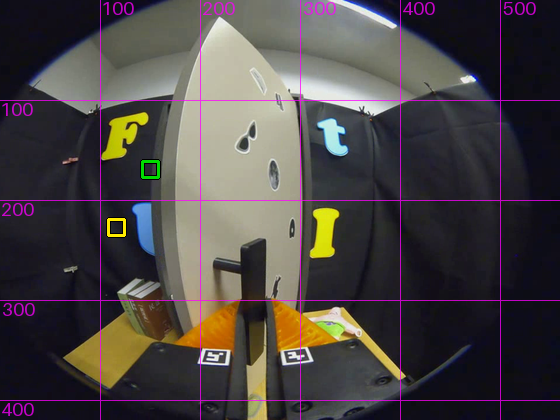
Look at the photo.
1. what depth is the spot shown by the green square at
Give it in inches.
24.8 in or so.
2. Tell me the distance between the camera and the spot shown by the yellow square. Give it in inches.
Its depth is about 23.9 in.
